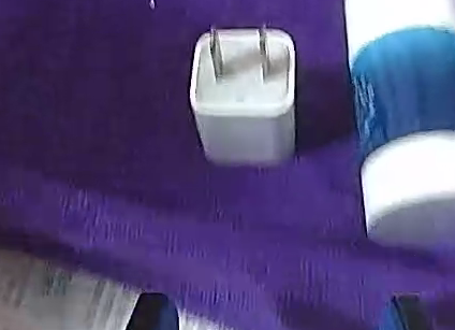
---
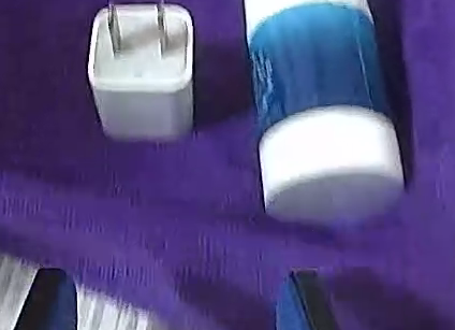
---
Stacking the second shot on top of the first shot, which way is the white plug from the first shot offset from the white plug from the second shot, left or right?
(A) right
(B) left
A
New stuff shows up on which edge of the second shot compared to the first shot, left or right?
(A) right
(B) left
A
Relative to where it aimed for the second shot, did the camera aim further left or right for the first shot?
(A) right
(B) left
B
